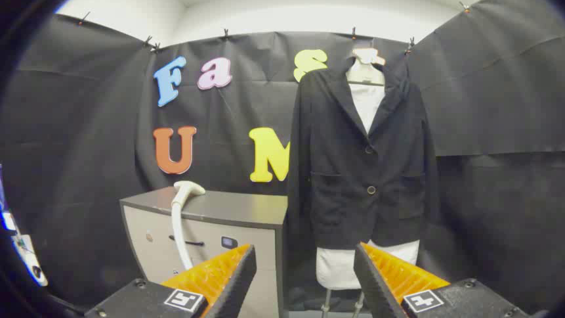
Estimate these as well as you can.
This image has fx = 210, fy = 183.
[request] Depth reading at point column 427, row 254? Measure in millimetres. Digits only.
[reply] 830
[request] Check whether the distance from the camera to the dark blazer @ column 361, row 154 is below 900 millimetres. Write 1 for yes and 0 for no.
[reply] 1
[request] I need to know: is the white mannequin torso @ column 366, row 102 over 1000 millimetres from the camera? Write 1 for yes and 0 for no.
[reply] 0
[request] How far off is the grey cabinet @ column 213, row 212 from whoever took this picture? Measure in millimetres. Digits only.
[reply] 541
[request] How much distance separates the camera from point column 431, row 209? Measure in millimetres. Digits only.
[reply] 564
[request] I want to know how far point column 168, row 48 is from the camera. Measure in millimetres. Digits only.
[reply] 1188
